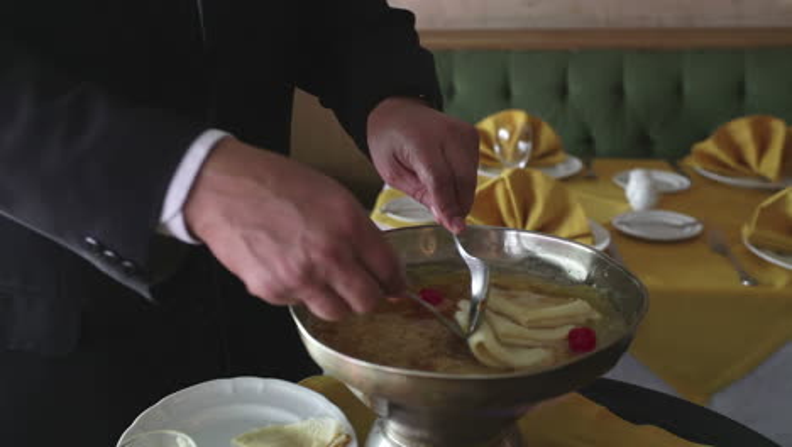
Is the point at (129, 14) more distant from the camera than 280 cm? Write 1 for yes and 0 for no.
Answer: 0
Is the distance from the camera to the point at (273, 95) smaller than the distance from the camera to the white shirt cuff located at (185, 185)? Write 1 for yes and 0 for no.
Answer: 0
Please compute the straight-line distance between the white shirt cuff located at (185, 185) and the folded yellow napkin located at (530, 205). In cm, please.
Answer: 84.3 cm.
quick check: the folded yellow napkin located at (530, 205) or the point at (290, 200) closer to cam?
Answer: The point at (290, 200).
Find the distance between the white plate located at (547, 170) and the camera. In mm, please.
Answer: 2058 mm.
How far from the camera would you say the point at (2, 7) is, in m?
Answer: 1.094 m.
